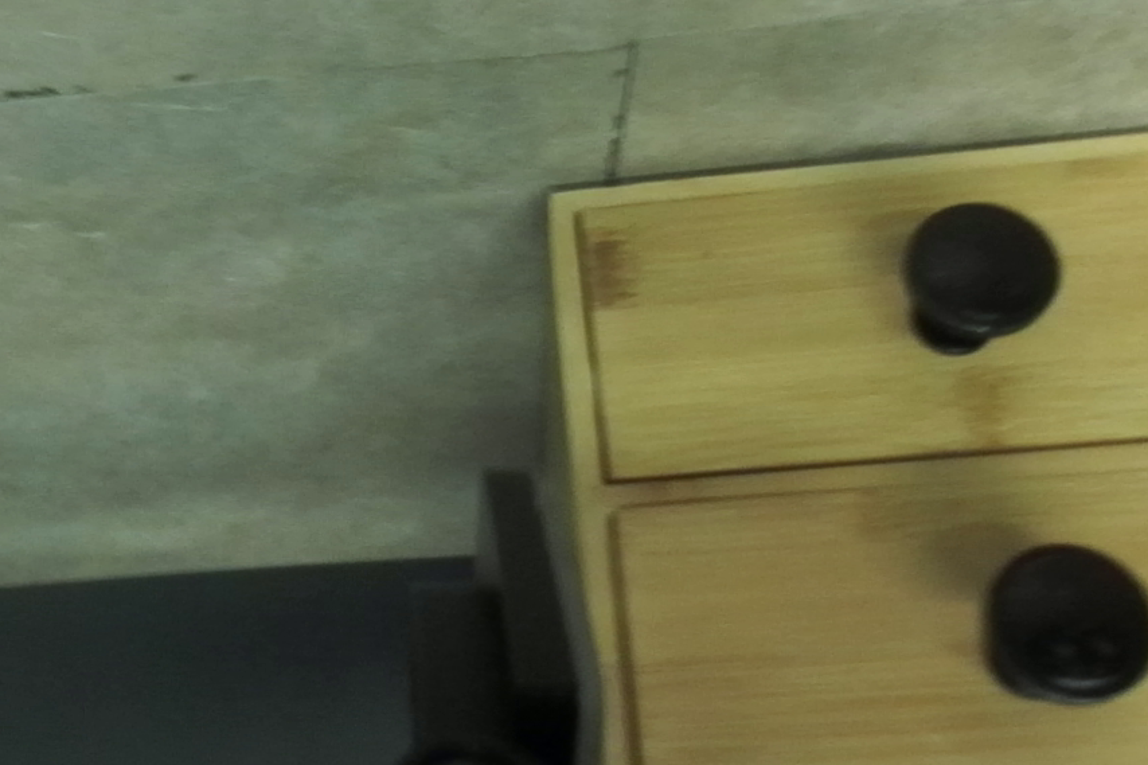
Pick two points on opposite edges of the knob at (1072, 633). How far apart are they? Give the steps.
Real span ≈ 2.9 cm
Edge pixels: (1072, 546), (1072, 703)
Span in the image = 703 − 546 = 157 px
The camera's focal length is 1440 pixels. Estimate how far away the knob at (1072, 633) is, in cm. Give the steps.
Distance from the camera = focal length × real span / span in the image = 1440 × 2.9 / 157 = 26.6 cm
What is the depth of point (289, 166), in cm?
33.5
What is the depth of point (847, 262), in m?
0.32
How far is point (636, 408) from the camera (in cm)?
31.2
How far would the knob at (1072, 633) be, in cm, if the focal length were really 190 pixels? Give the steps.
Distance from the camera = focal length × real span / span in the image = 190 × 2.9 / 157 = 3.5 cm
